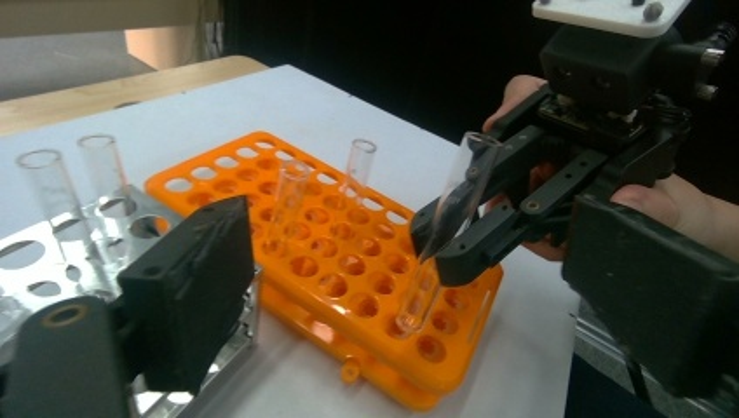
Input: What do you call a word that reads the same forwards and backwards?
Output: A palindrome
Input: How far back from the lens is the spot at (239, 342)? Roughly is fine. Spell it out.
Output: twenty-two centimetres
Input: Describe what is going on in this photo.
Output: A black robotic gripper is holding a clear glass tube over an orange rack full of round holes, with someone's hands on the gripper from behind. Other clear tubes stand in the orange rack and in a silver metal rack on the left. Dark gripper fingers also show in the foreground.
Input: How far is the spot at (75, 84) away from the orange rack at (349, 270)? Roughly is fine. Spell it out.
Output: one hundred ninety-eight centimetres
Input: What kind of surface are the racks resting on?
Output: A white tabletop or board
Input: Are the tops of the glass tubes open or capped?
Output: The tops of the tubes are open.
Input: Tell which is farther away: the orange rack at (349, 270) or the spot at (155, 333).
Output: the orange rack at (349, 270)
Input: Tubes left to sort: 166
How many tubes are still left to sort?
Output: There are 166 tubes left to sort.
